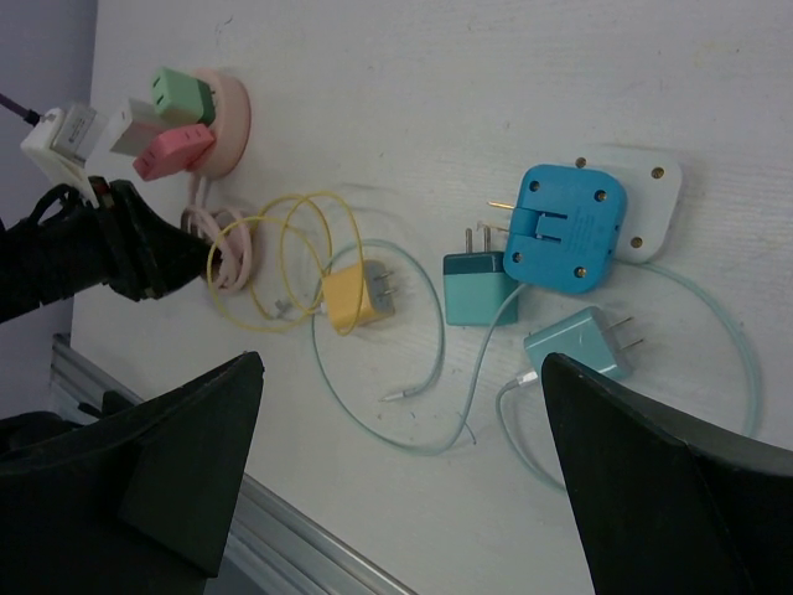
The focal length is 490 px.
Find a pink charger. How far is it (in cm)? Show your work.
Pixel: (177, 148)
Opposite edges: (143, 177), (204, 125)
Span in pixels = √((204 − 143)² + (177 − 125)²) = 80 px
True span ≈ 7.0 cm
Depth = focal length × true span / span in pixels = 490 × 7.0 / 80 = 42.9 cm
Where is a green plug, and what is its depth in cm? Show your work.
Pixel: (182, 102)
Opposite edges: (153, 96), (211, 96)
Span in pixels = 211 − 153 = 58 px
True span ≈ 4.8 cm
Depth = focal length × true span / span in pixels = 490 × 4.8 / 58 = 40.6 cm
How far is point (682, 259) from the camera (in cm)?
25.1
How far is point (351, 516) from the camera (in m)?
0.389
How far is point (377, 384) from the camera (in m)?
0.371
